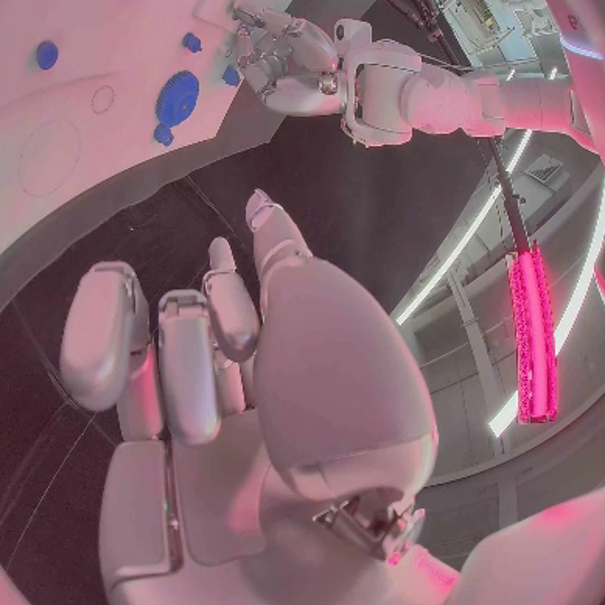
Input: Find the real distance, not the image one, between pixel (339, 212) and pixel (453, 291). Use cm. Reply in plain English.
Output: Around 237.0 cm, point to point.
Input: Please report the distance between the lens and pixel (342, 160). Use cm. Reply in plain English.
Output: Roughly 97.9 cm.
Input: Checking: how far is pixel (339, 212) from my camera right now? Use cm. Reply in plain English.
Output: Around 108.6 cm.
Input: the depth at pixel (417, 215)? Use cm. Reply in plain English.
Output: Around 111.1 cm.
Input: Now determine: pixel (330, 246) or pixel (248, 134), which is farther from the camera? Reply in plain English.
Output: Looks like pixel (330, 246).
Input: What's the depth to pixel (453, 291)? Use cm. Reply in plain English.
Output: 250.1 cm or so.
